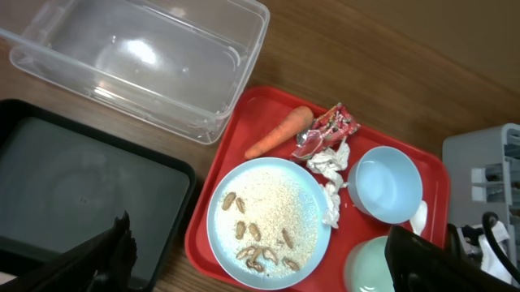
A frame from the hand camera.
With respect to the fingers, the orange carrot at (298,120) is located on the right.
Measured from the fingertips, the red tray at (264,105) is 364 millimetres away.
The forward offset of the plate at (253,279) from the gripper's fingertips along the tool axis is 175 millimetres.
The orange carrot lies ahead of the gripper tips, along the gripper axis, by 320 millimetres.
In the wrist camera image, the vertical offset of the plate from the gripper's pointing line is 254 millimetres down.
